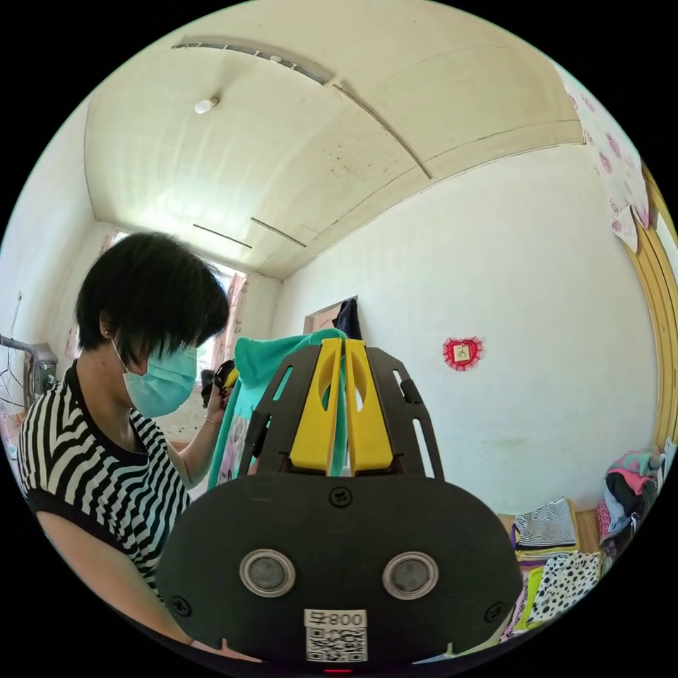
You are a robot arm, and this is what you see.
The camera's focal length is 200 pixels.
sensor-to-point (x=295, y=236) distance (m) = 2.78
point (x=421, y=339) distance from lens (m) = 1.64
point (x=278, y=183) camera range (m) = 1.74
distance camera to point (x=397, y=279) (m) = 1.90
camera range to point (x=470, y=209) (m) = 1.34
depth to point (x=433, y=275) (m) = 1.60
